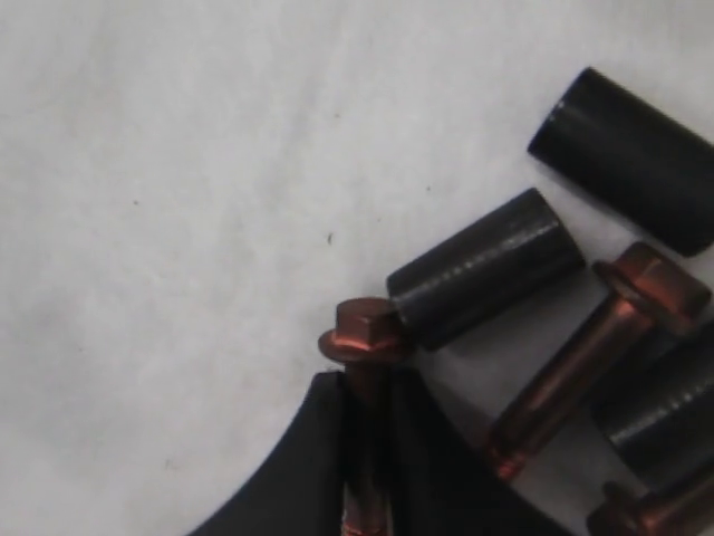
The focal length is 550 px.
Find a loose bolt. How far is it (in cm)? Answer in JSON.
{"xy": [591, 356], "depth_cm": 9.8}
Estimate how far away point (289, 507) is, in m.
0.07
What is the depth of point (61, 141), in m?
0.13
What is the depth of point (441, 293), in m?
0.10
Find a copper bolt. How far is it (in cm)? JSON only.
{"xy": [358, 332], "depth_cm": 10.3}
